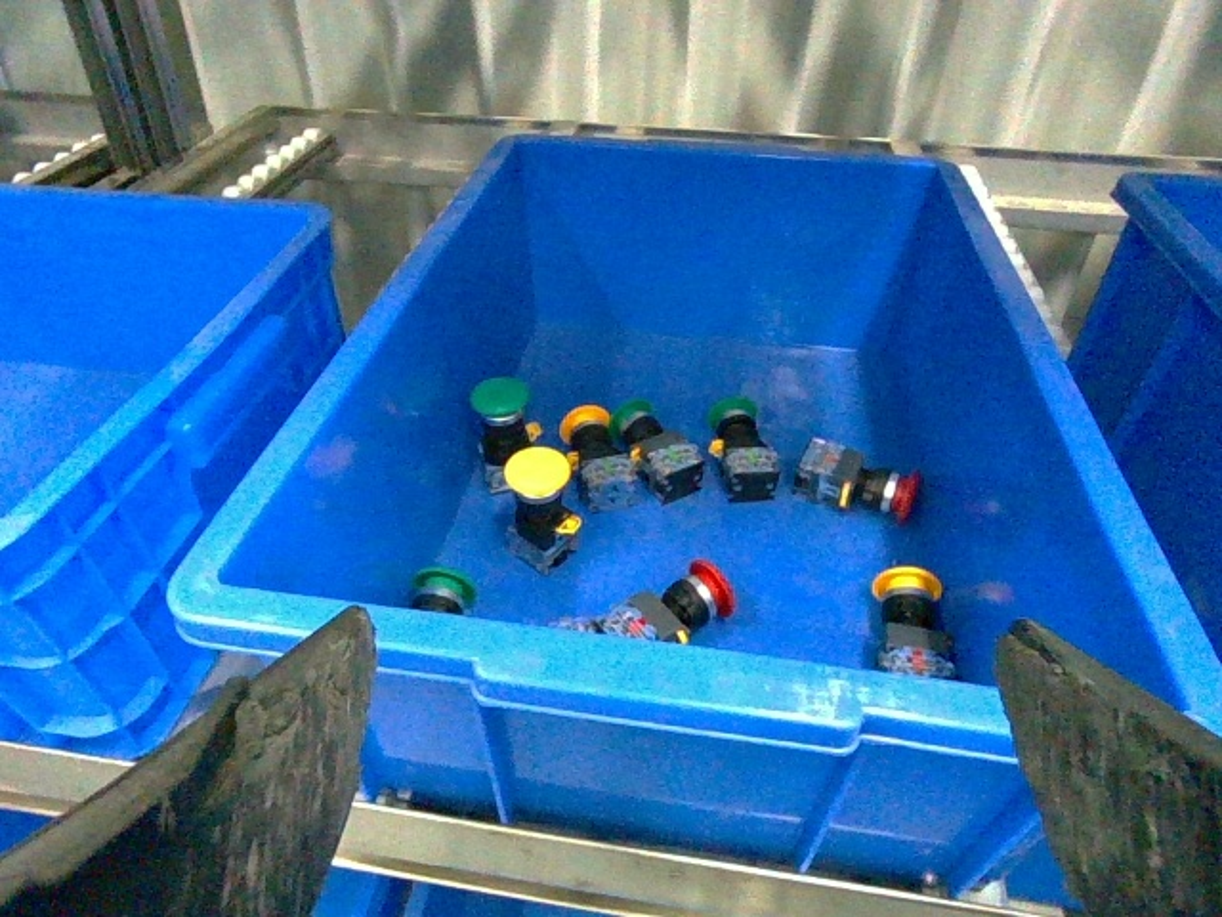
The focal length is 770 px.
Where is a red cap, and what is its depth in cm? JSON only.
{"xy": [707, 572], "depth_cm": 45.0}
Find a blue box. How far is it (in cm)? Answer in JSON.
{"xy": [842, 291], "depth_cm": 66.1}
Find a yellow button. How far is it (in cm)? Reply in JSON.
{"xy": [537, 472], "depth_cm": 46.6}
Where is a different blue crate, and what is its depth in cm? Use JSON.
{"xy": [1148, 354], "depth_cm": 50.9}
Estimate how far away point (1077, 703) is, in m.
0.083
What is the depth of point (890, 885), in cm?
33.7
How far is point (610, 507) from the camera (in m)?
0.532
